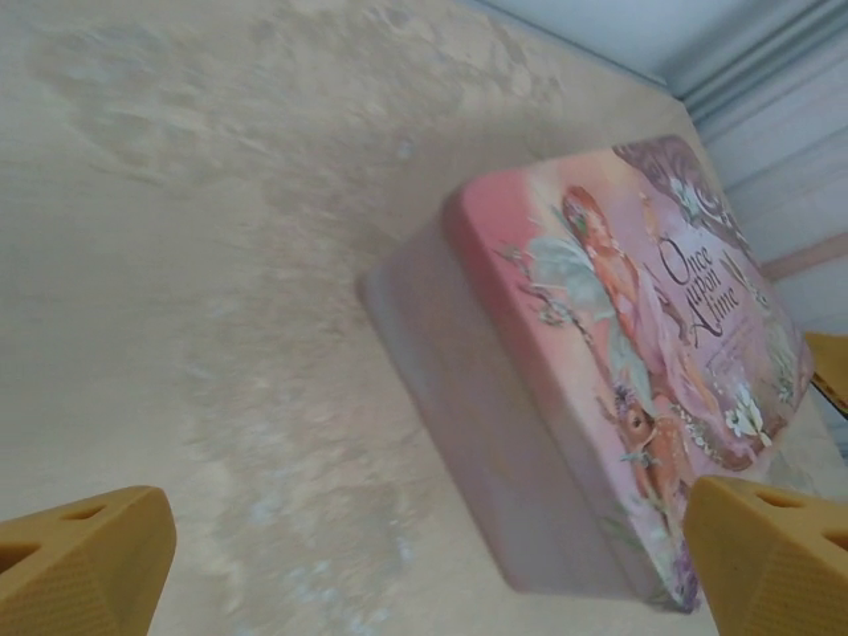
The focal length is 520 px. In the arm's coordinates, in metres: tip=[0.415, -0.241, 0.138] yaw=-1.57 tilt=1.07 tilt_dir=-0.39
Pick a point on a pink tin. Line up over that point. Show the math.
Pink tin: at (596, 350)
Spot straight below the gripper: (224, 542)
Error right in the image ≈ 0.105 m
Error up in the image ≈ 0.069 m
Image right, in the arm's axes = (cos(yaw), sin(yaw)) = (cos(-1.57), sin(-1.57)) = (0.001, -1.000)
Image up, in the arm's axes = (-sin(yaw), cos(yaw)) = (1.000, 0.001)
Move = error right · image right + error up · image up = 0.105 · (0.001, -1.000) + 0.069 · (1.000, 0.001) = (0.069, -0.105) m
Goal = tip + move = (0.415, -0.241) + (0.069, -0.105) = (0.484, -0.346) m
Length of the move = √(0.069² + (-0.105)²) = 0.126 m
Lined up before the move (within 0.02 m)? 0.126 ≥ 0.02, so no
